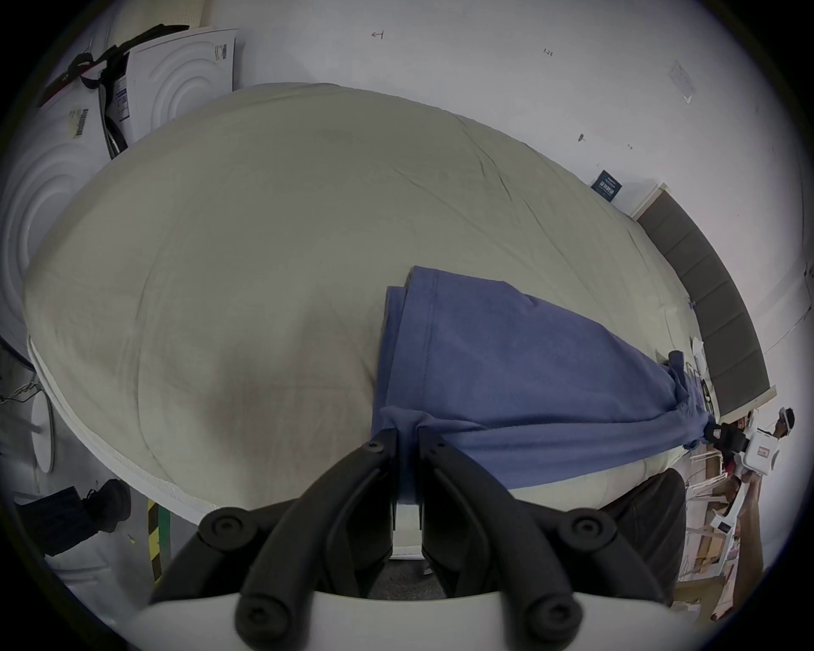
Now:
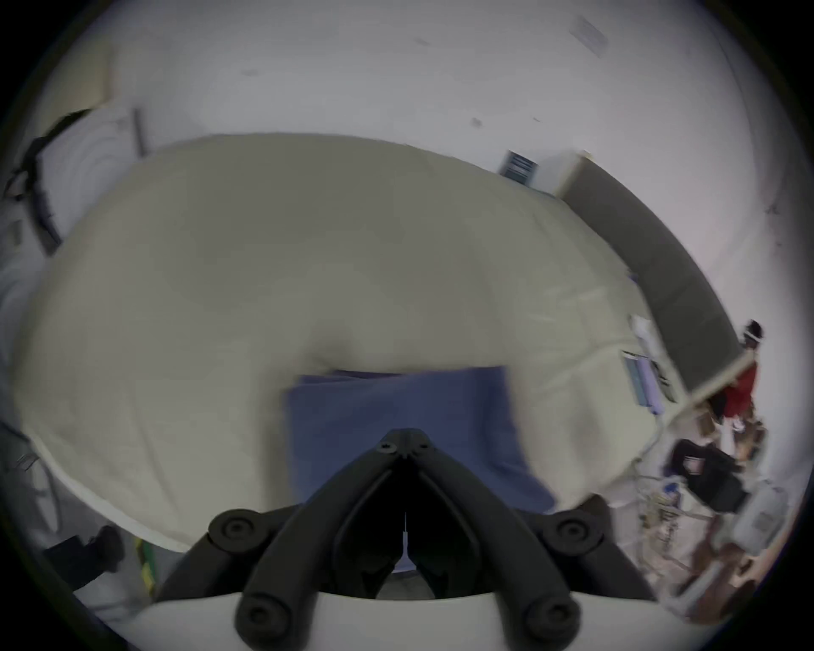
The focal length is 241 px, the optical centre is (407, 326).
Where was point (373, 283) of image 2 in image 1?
[562, 252]
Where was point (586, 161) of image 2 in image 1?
[664, 194]
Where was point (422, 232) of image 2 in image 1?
[571, 220]
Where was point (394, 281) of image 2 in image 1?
[574, 255]
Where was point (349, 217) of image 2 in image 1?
[516, 185]
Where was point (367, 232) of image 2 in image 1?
[536, 204]
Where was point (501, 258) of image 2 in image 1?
[621, 261]
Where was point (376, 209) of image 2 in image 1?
[531, 186]
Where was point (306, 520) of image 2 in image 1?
on the gripper
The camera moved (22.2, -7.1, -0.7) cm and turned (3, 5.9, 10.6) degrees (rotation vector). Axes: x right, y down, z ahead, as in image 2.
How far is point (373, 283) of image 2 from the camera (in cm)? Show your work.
In image 1: (562, 252)
Lens distortion: too large to triangulate
Depth by eye ≈ 33.0 cm
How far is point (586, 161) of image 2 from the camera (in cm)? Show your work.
In image 1: (664, 194)
Lens distortion: too large to triangulate
Depth by eye ≈ 82.9 cm
